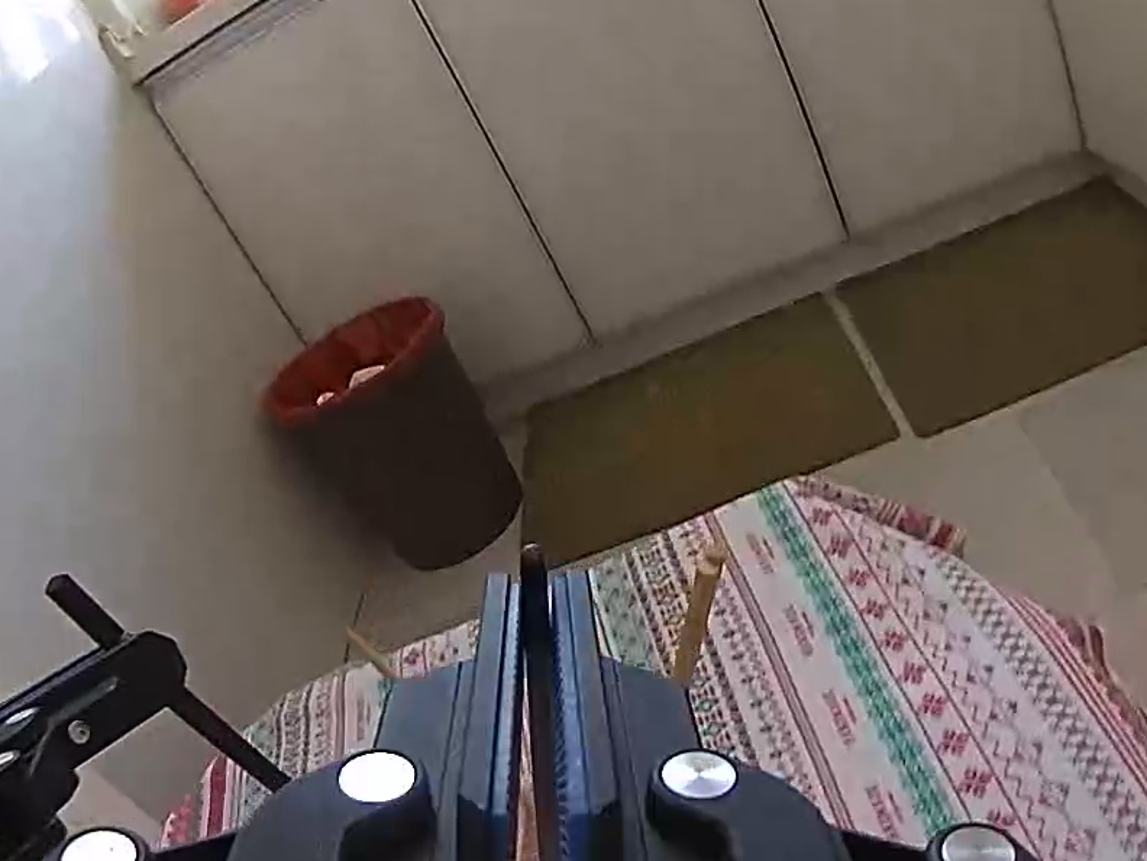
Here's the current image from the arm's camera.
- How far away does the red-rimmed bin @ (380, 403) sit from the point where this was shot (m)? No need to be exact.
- I'd say 1.05 meters.
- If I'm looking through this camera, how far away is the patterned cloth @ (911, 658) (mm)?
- Roughly 463 millimeters.
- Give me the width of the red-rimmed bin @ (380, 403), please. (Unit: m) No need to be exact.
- Somewhere near 0.22 meters.
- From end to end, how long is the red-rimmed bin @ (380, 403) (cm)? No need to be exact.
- Approximately 37 centimeters.
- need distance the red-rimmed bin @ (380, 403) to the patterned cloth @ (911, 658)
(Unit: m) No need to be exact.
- They're about 0.72 meters apart.
